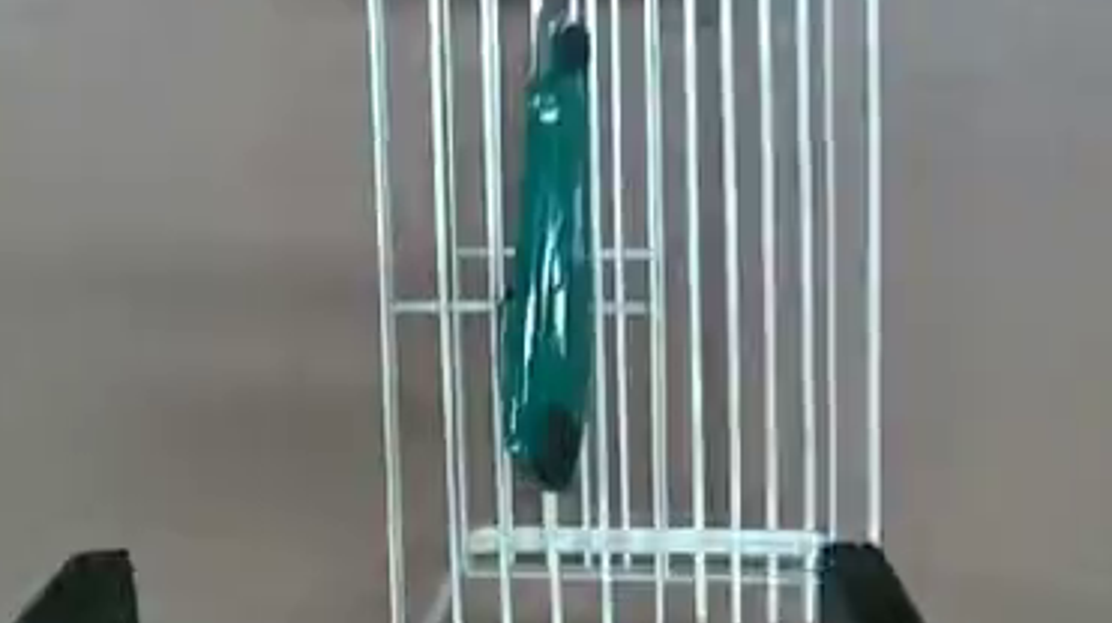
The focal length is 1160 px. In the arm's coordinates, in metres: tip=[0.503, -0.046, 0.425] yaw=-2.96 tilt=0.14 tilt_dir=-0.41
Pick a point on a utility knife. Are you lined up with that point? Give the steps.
Utility knife: at (553, 259)
Where the gripper would land: (637, 225)
Error right in the image ≈ -0.025 m
Error up in the image ≈ 0.002 m
Image right, in the arm's axes = (cos(yaw), sin(yaw)) = (cos(-2.96), sin(-2.96)) = (-0.984, -0.181)
Image up, in the arm's axes = (-sin(yaw), cos(yaw)) = (0.181, -0.984)
Move = error right × image right + error up × image up = -0.025 × (-0.984, -0.181) + 0.002 × (0.181, -0.984) = (0.025, 0.003) m
Goal = tip + move = (0.503, -0.046) + (0.025, 0.003) = (0.528, -0.043) m
Distance to move = √(0.025² + 0.003²) = 0.025 m
Lined up (within 0.02 m)? 0.025 ≥ 0.02, so no
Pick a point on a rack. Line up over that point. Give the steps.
Rack: at (846, 199)
Where the gripper would land: (637, 225)
Error right in the image ≈ 0.100 m
Error up in the image ≈ 0.013 m
Image right, in the arm's axes = (cos(yaw), sin(yaw)) = (cos(-2.96), sin(-2.96)) = (-0.984, -0.181)
Image up, in the arm's axes = (-sin(yaw), cos(yaw)) = (0.181, -0.984)
Move = error right × image right + error up × image up = 0.100 × (-0.984, -0.181) + 0.013 × (0.181, -0.984) = (-0.096, -0.031) m
Goal = tip + move = (0.503, -0.046) + (-0.096, -0.031) = (0.407, -0.077) m
Distance to move = √((-0.096)² + (-0.031)²) = 0.101 m
Lined up to begin with (within 0.02 m)? 0.101 ≥ 0.02, so no
